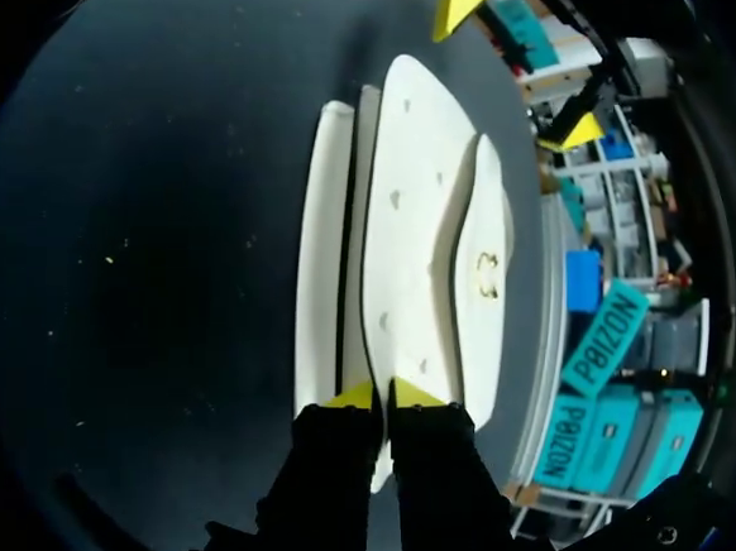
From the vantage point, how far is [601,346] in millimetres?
539

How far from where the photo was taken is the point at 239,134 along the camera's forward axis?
0.11 m

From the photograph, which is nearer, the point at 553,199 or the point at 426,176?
the point at 426,176

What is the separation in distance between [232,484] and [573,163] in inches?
126.10

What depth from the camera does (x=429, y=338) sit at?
11.9 centimetres

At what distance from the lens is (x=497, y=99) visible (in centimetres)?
34.2

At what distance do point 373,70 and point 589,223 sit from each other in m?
2.75

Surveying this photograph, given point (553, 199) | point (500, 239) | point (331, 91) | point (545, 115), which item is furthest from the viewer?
point (545, 115)

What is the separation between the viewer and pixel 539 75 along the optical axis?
203.1 centimetres

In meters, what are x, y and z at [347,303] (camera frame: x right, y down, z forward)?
(-0.010, 0.014, 0.133)

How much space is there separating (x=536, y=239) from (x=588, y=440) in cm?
72.6

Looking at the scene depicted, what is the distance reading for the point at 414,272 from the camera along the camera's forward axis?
0.364 feet

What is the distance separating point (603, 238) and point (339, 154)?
2756 mm

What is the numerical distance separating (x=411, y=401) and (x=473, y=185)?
11.9 centimetres

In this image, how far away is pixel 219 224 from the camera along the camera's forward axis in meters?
0.10

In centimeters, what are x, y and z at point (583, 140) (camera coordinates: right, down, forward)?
(13.0, -8.3, 10.8)

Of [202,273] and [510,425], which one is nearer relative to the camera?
[202,273]

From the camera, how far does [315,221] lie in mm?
133

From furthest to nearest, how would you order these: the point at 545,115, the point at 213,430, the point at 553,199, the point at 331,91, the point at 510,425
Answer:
the point at 545,115
the point at 553,199
the point at 510,425
the point at 331,91
the point at 213,430

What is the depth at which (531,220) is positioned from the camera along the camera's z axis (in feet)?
1.27

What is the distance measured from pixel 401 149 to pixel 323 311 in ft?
0.28

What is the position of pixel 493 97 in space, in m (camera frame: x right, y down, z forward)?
(0.199, -0.291, 0.331)

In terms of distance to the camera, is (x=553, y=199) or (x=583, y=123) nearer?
(x=583, y=123)
